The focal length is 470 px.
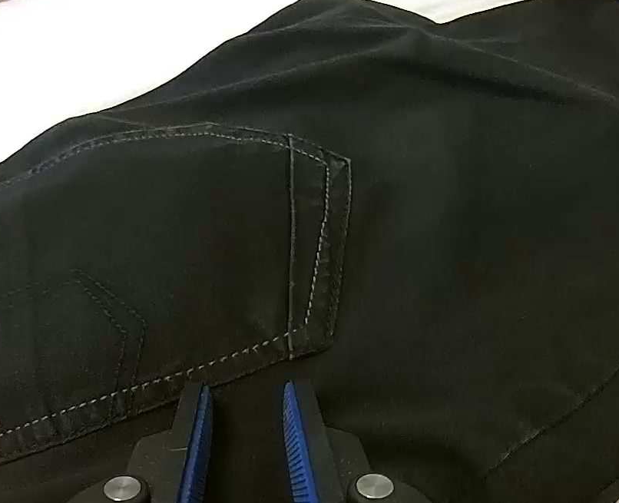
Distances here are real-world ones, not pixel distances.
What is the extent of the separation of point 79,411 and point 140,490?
0.205 ft

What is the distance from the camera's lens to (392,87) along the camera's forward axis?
0.670 ft

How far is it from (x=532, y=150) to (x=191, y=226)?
14.2cm

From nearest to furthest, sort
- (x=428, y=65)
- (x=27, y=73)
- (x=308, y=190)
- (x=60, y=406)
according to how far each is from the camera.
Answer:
(x=60, y=406) → (x=308, y=190) → (x=428, y=65) → (x=27, y=73)

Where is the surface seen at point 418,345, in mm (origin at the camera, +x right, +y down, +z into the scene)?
(32, 27, 134)

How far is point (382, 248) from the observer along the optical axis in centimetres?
15.4

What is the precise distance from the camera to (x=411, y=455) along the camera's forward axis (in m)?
0.112

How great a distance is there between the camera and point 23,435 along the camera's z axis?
0.116 m

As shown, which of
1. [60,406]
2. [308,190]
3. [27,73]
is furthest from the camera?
[27,73]

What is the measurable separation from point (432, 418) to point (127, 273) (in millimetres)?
102

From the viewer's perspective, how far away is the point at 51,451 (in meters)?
0.114

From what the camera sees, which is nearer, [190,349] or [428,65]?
[190,349]

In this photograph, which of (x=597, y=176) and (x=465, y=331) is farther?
(x=597, y=176)

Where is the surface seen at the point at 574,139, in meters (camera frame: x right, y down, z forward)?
(0.122, -0.052, 0.187)

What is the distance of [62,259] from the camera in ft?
0.485

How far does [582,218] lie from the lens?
0.167 meters

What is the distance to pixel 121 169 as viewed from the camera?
0.165 metres

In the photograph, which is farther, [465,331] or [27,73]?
[27,73]

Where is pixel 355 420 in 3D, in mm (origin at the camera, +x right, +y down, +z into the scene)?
(13, 44, 119)

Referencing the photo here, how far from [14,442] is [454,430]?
12.8 centimetres

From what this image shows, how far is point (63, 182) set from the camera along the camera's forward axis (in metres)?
0.166

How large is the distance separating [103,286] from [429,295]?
10.3 cm

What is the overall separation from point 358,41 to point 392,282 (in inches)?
5.42
